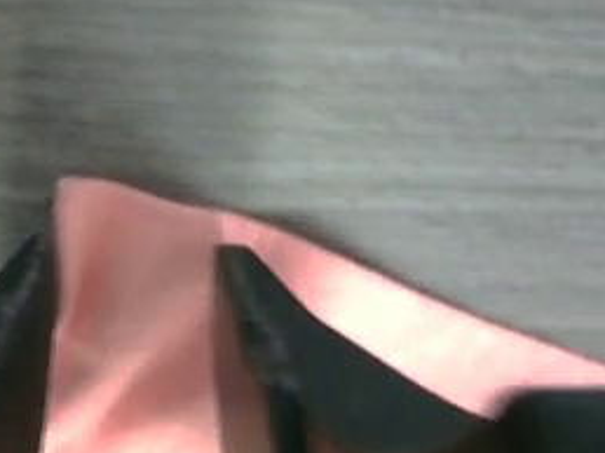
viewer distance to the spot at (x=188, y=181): 15.3 cm
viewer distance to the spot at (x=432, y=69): 16.1 cm
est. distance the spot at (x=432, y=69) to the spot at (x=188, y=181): 4.6 cm
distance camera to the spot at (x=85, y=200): 14.7 cm
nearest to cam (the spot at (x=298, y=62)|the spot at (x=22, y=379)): the spot at (x=22, y=379)
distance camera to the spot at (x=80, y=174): 14.6 cm
